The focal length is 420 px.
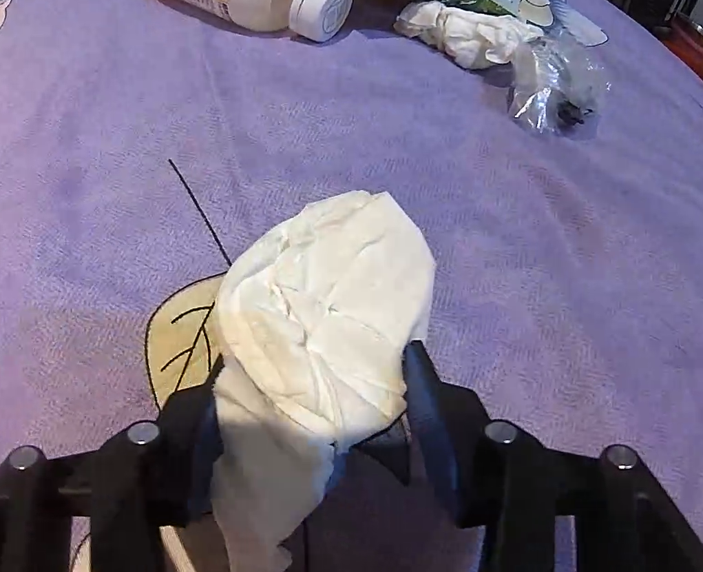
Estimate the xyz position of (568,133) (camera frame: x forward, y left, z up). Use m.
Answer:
(0.195, -0.118, 0.079)

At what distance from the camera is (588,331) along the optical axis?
0.138 metres

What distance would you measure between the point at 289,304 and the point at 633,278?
0.142 meters

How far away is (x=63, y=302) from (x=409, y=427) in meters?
0.122

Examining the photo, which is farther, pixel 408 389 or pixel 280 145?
pixel 280 145

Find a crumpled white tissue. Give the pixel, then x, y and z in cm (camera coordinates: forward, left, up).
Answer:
(323, 313), at (11.6, 0.8, -0.8)

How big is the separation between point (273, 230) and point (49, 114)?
0.469 feet

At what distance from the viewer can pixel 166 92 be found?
174 millimetres

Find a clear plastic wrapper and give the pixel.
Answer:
(558, 86)

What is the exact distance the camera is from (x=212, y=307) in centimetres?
12.9

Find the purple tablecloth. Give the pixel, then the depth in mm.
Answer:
(48, 196), 140 mm

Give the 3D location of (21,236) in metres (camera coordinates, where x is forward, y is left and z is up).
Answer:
(0.131, 0.132, 0.017)

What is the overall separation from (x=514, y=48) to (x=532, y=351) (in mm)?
171

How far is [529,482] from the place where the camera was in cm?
6.8

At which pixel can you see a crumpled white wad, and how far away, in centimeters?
(468, 34), 20.4 centimeters

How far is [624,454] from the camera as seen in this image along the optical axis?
71 mm

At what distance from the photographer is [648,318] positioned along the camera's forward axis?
0.466 ft

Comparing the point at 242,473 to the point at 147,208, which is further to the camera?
the point at 147,208

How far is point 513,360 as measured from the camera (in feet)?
0.433

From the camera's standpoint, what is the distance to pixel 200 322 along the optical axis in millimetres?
127

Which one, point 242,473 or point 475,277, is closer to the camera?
point 242,473
